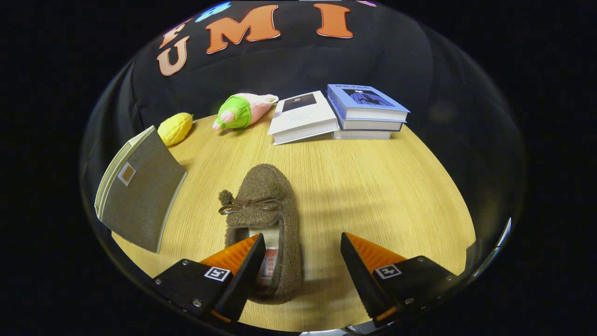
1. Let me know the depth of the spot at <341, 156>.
Approx. 32.1 centimetres.
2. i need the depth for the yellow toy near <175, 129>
Approx. 40.2 centimetres.
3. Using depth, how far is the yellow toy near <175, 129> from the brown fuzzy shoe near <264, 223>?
Approx. 56.4 centimetres.
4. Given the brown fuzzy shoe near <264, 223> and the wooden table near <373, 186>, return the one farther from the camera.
The wooden table.
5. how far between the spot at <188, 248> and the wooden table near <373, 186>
Approx. 37.1 centimetres.
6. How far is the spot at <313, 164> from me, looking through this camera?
Approx. 31.1 centimetres.
